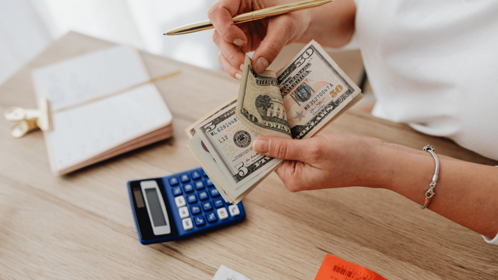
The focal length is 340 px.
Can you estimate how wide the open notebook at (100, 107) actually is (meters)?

Looks like 0.155 m.

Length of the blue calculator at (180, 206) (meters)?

I'd guess 0.112 m.

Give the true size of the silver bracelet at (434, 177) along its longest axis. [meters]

Roughly 0.056 m.

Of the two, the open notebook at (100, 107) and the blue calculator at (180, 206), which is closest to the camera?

Closer: the blue calculator

